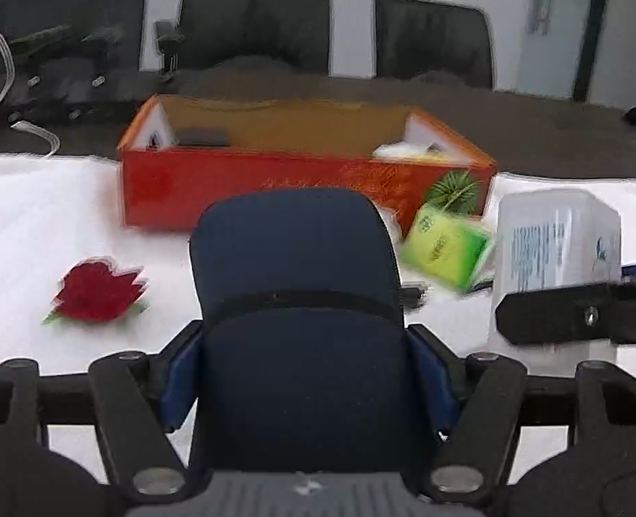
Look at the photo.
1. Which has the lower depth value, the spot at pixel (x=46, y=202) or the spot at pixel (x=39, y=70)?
the spot at pixel (x=46, y=202)
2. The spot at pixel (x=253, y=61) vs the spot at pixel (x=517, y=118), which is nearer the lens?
the spot at pixel (x=517, y=118)
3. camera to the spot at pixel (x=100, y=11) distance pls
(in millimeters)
1303 mm
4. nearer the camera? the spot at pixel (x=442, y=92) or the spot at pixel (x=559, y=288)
the spot at pixel (x=559, y=288)
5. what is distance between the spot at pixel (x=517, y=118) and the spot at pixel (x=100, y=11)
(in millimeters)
1207 mm
